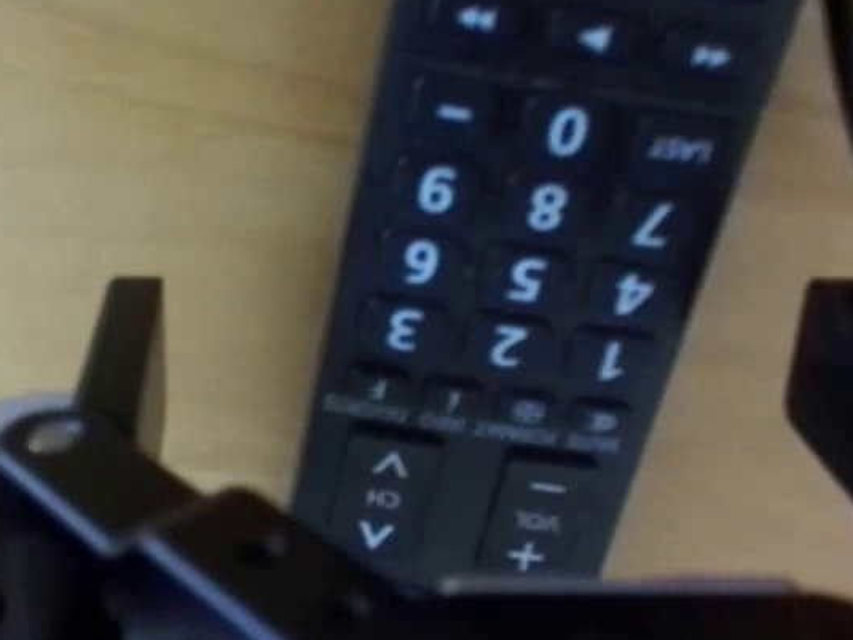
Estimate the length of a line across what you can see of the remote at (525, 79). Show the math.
Real size ≈ 4.8 cm
Edges: (381, 51), (756, 126)
Size in the image = √((756 - 381)² + (126 - 51)²) = 382 px
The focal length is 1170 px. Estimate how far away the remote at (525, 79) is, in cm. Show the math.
Depth = focal length · real size / size in the image = 1170 · 4.8 / 382 = 14.7 cm
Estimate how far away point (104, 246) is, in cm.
18.6
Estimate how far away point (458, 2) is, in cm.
14.2
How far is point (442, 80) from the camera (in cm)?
14.6
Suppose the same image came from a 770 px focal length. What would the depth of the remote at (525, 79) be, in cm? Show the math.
Depth = focal length · real size / size in the image = 770 · 4.8 / 382 = 9.7 cm
